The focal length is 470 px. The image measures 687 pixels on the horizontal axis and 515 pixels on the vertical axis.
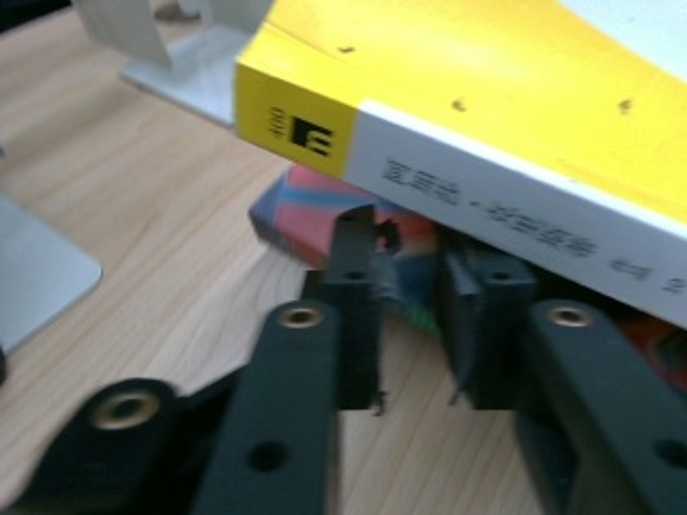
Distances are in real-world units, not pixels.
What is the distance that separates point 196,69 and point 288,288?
186mm

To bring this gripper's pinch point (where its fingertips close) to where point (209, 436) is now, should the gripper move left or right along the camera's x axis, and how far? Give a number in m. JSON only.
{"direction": "left", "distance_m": 0.037}

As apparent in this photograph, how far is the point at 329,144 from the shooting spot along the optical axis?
88 mm

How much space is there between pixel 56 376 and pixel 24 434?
2.0 cm

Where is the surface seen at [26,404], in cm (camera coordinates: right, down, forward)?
(-10.4, 4.9, 16.1)

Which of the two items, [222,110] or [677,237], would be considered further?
[222,110]

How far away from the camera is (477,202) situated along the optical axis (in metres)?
0.083

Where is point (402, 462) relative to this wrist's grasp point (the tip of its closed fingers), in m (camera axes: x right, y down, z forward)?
(0.000, 0.059, 0.027)

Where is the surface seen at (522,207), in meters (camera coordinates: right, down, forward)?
(0.032, -0.009, 0.080)

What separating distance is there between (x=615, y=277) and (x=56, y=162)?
0.262m

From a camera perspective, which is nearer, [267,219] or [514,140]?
[514,140]

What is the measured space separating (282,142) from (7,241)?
0.587ft

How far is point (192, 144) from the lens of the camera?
24.9 cm

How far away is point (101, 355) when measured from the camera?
171mm

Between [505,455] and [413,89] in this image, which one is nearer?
[413,89]

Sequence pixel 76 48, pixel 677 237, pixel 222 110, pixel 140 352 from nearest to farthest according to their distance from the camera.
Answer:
pixel 677 237 → pixel 140 352 → pixel 222 110 → pixel 76 48

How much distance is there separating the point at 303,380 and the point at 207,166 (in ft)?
0.645

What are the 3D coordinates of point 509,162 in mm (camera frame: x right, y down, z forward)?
(29, -16, 78)

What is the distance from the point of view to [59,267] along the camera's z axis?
7.82 inches

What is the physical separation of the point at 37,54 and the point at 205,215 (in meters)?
0.218

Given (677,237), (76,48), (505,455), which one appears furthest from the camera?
(76,48)

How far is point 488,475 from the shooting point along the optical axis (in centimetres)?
13.3

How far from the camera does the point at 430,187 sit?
0.279ft

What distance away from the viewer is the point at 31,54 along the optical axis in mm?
328

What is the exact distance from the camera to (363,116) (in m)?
0.083

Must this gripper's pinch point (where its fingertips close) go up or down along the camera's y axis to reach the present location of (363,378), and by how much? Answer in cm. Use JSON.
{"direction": "down", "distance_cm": 2.0}

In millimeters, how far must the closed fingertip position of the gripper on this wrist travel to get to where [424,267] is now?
11
